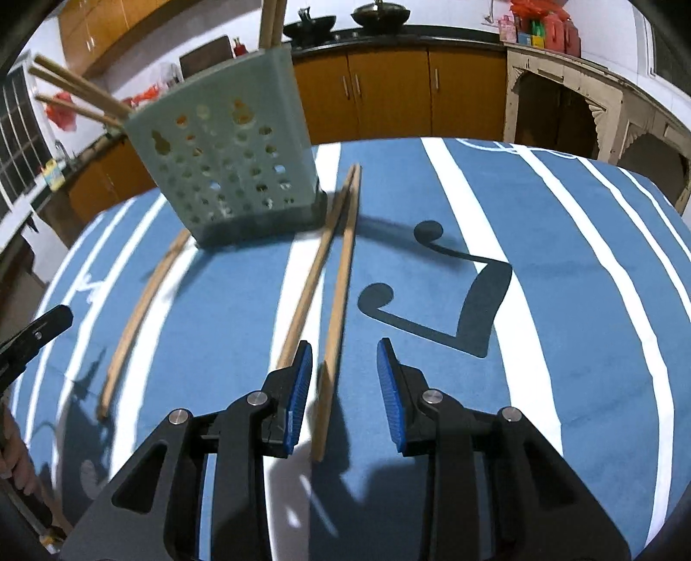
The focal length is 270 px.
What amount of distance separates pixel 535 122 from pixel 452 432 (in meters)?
1.682

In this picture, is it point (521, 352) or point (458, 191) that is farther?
point (458, 191)

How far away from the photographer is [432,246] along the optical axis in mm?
185

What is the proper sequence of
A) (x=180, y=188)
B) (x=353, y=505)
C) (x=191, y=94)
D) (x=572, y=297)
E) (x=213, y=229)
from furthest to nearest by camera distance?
1. (x=213, y=229)
2. (x=180, y=188)
3. (x=572, y=297)
4. (x=191, y=94)
5. (x=353, y=505)

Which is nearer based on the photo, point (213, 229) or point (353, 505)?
point (353, 505)

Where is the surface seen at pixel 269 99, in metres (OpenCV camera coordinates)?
(-0.046, -0.109, 0.129)

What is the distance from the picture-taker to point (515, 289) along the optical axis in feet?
0.495

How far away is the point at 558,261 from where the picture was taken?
15.8 cm

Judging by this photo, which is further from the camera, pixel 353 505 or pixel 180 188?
pixel 180 188

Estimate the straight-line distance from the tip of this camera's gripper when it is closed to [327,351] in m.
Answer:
0.018

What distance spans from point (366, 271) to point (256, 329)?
8.2 cm

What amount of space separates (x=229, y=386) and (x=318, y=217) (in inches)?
5.68

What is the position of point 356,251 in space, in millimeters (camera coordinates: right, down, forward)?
(8, -21, 193)

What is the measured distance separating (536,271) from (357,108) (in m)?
1.299

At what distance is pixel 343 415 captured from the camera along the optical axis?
0.402 feet

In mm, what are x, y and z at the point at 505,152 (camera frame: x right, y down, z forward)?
(205, -163, 267)

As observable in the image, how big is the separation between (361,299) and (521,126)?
5.151ft

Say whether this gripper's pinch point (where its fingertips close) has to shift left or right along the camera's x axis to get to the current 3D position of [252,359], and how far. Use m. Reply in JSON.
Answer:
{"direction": "left", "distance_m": 0.057}

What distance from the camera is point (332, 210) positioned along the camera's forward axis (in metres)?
0.223

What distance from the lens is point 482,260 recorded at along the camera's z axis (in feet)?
0.559

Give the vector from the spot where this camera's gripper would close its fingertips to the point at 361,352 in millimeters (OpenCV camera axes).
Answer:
(8, 3, 14)

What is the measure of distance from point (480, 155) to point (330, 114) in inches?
45.62

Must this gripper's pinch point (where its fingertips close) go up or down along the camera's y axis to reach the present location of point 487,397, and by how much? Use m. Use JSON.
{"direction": "down", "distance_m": 0.024}

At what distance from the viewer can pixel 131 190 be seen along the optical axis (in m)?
1.316

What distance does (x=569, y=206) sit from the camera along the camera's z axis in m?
0.195

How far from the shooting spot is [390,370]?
9.5 centimetres

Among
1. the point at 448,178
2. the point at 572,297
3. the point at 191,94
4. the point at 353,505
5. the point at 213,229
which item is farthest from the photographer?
the point at 448,178
